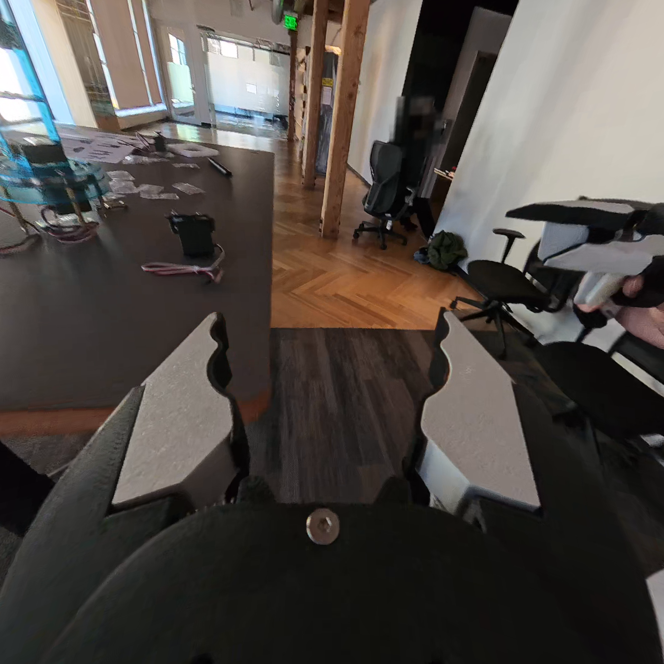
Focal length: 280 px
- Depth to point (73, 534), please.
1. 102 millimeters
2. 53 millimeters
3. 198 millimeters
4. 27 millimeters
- 2. 53 millimeters
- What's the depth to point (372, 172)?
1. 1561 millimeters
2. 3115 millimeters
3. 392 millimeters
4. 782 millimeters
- 2. 3115 millimeters
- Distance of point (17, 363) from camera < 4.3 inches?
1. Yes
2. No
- 2. No
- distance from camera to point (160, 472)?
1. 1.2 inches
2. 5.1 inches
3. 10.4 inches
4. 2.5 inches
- 4. 2.5 inches
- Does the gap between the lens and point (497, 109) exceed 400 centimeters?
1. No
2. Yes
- 1. No
